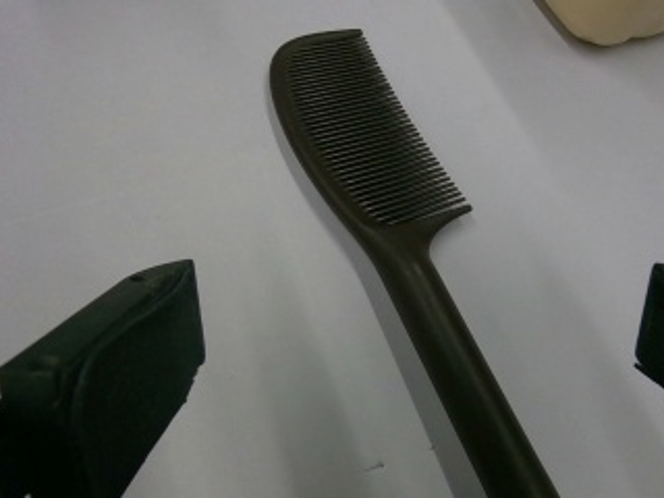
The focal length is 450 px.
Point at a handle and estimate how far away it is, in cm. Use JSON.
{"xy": [509, 467], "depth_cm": 12.8}
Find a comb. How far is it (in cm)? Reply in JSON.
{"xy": [380, 179], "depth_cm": 17.1}
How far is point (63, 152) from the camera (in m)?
0.169
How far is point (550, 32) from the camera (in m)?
0.228
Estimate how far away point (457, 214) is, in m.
0.170
